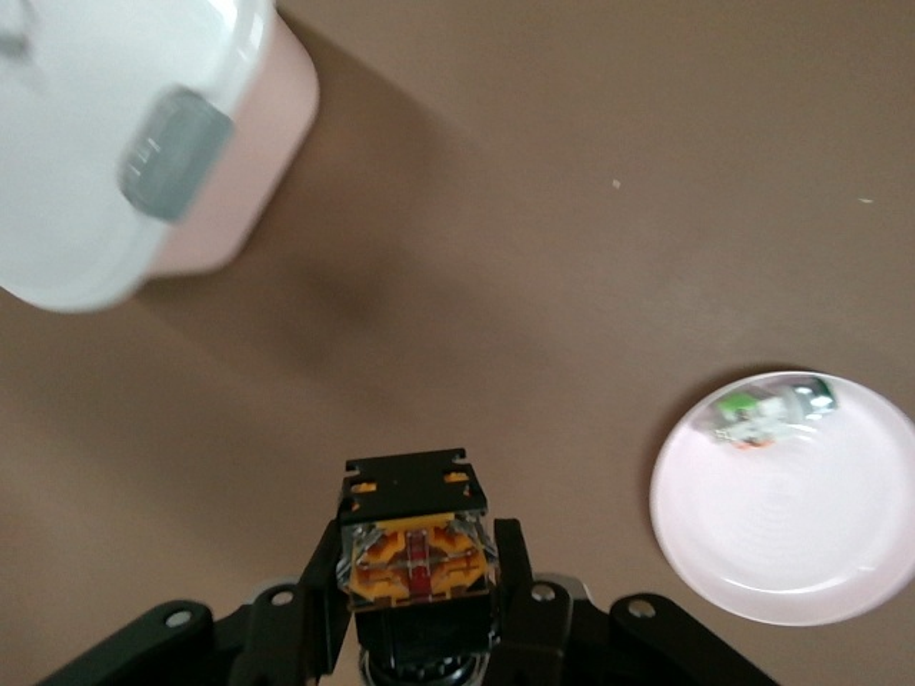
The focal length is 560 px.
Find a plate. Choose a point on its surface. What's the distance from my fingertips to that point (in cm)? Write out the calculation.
Where the fingertips would meet: pixel (424, 546), depth ≈ 16.4 cm
Plate: pixel (789, 532), depth ≈ 40.1 cm
Forward = object depth − fingertip depth = 40.1 − 16.4 = 23.7 cm
Right of the fingertips ≈ 25.1 cm
Down from the fingertips ≈ 7.7 cm
Straight-line distance = √(forward² + right² + down²) = √(23.7² + 25.1² + 7.7²) = 35.4 cm
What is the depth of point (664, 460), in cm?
39.5
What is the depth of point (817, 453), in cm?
39.3
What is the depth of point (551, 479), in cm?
42.4
